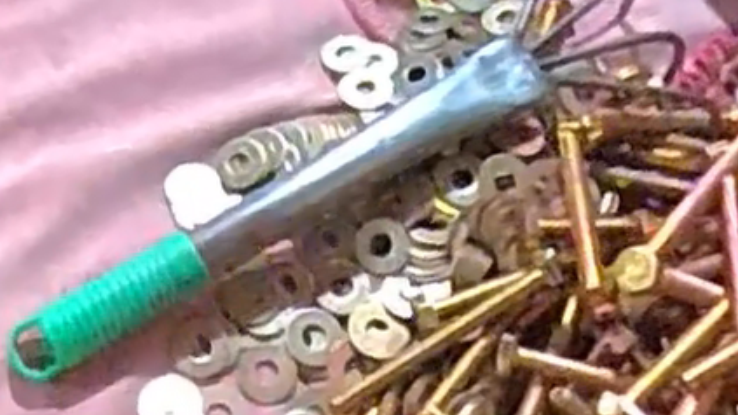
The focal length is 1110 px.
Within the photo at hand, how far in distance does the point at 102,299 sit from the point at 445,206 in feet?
0.519

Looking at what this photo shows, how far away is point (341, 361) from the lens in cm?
48.8

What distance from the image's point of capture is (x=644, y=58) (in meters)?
0.582

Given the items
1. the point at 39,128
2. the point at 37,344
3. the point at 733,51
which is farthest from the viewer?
the point at 733,51

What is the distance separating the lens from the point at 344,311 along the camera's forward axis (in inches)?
19.50

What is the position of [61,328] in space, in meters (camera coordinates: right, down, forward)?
(-0.127, 0.051, 0.454)

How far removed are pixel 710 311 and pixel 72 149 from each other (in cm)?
28.1

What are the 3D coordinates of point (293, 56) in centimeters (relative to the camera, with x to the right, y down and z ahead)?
(-3.8, -7.6, 55.9)

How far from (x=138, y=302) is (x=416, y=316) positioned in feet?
0.393

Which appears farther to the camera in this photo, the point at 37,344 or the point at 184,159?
the point at 184,159

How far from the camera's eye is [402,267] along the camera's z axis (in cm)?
50.7

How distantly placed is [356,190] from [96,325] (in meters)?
0.127

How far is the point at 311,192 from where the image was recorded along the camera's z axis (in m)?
0.486

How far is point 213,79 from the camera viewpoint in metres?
0.542

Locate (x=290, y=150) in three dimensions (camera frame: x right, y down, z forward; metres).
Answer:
(-0.038, -0.027, 0.539)

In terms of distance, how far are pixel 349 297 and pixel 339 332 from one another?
0.052 feet

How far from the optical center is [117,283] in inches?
18.10

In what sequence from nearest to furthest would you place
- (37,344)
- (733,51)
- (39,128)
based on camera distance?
(37,344) < (39,128) < (733,51)

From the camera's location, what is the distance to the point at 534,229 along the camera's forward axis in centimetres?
50.0

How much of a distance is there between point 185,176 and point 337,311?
9.5 cm

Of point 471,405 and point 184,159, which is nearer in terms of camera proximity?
point 471,405

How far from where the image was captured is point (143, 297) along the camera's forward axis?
1.523 feet

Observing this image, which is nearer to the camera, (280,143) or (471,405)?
(471,405)
